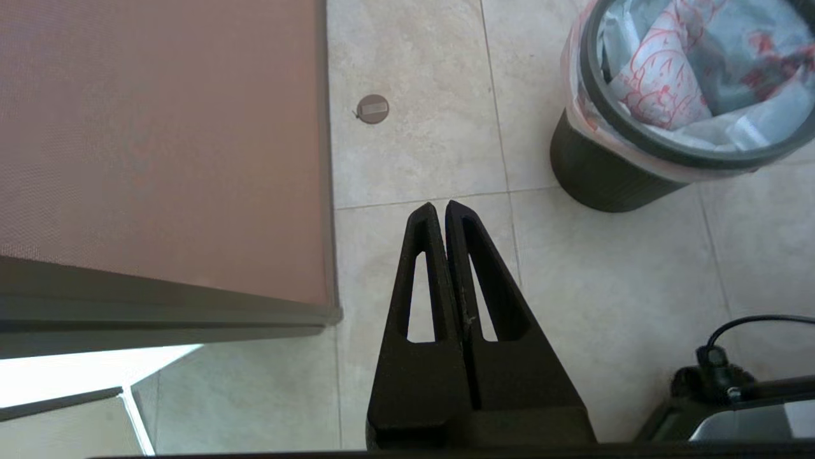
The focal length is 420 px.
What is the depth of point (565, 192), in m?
0.694
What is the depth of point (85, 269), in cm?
19.2
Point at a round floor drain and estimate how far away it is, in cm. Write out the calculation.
Location: (372, 109)
Edge pixels: (357, 109), (388, 109)
Span in the image = 388 - 357 = 31 px
Real span ≈ 5.8 cm
Distance from the camera = focal length · real span / span in the image = 420 · 5.8 / 31 = 78.6 cm
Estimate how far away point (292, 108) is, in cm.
57.2
